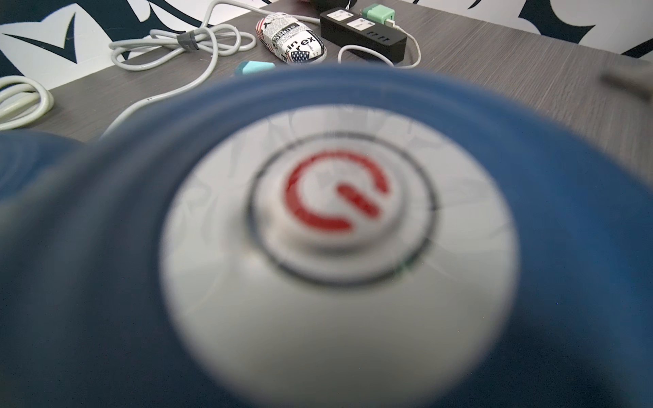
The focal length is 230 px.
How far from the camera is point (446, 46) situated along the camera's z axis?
1.255 feet

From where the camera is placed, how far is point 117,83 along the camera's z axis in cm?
33.8

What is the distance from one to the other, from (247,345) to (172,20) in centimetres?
58.0

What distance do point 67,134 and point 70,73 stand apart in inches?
7.42

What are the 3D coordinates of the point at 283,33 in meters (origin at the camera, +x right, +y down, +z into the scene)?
(-0.072, -0.224, 0.336)

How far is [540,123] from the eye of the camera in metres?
0.26

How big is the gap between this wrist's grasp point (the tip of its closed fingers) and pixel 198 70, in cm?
40.4

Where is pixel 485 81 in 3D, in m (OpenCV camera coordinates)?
(0.215, -0.152, 0.320)

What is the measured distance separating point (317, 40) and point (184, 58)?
0.23m

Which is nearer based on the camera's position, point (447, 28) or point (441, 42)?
point (441, 42)

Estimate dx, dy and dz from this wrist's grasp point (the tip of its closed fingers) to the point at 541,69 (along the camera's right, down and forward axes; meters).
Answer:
(0.306, -0.225, 0.238)

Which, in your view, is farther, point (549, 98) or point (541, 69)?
point (541, 69)

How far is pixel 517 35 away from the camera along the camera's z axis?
40.1cm

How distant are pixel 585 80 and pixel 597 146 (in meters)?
0.14

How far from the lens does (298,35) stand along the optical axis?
0.33 meters

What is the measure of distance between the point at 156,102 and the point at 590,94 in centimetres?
57.1

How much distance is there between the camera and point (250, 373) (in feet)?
0.21

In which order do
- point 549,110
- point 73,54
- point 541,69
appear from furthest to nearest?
point 73,54, point 541,69, point 549,110

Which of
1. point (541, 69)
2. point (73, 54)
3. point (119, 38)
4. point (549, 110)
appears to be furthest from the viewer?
point (119, 38)

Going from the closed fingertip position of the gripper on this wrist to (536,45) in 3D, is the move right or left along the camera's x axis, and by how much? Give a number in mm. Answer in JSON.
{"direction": "right", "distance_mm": 336}

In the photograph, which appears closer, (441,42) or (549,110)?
(549,110)

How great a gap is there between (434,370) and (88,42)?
0.60m

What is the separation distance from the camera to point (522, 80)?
0.32 metres

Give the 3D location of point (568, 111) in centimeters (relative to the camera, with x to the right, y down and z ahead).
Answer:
(28.9, -9.8, 27.8)

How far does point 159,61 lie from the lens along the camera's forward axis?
363 millimetres

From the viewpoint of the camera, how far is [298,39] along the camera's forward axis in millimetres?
323
